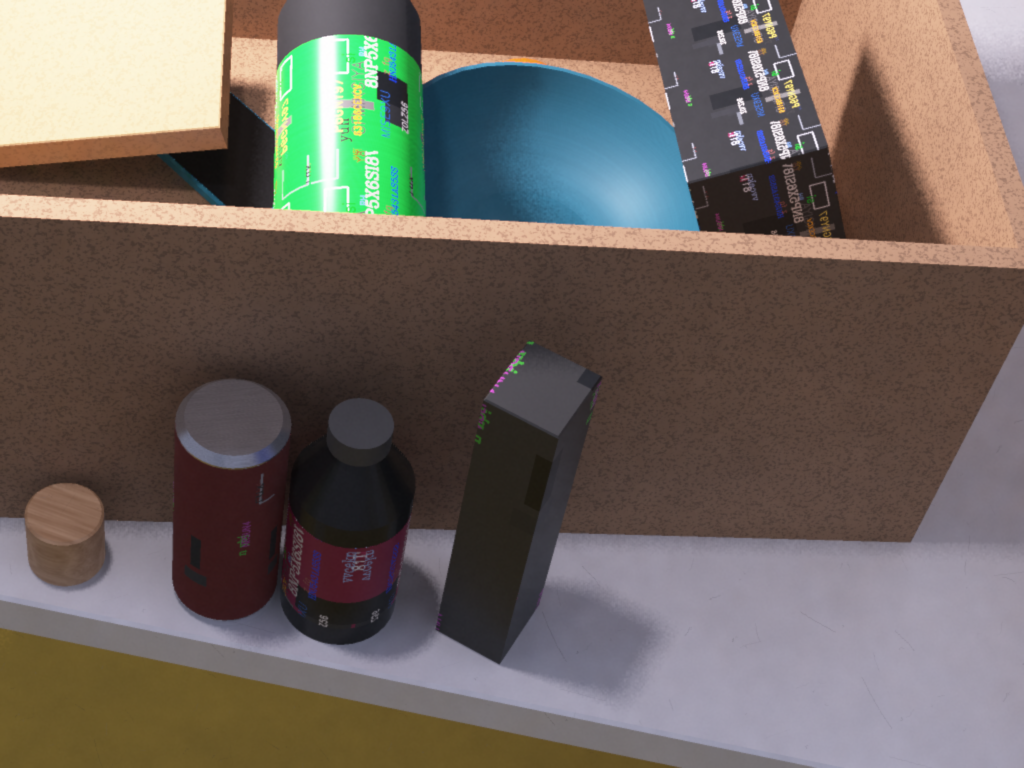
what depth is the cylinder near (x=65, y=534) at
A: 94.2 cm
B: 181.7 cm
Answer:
A
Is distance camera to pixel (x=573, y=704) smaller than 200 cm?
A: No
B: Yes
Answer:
B
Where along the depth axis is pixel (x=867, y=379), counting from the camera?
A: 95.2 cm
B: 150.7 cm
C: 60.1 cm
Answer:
A
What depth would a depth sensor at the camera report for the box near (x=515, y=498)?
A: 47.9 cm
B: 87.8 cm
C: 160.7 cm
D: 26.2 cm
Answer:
B
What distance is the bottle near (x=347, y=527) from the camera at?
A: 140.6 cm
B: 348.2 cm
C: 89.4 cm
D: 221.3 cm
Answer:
C
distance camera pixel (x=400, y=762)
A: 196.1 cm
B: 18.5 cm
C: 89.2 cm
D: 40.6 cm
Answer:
A
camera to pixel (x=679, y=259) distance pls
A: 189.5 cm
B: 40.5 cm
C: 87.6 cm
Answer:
C
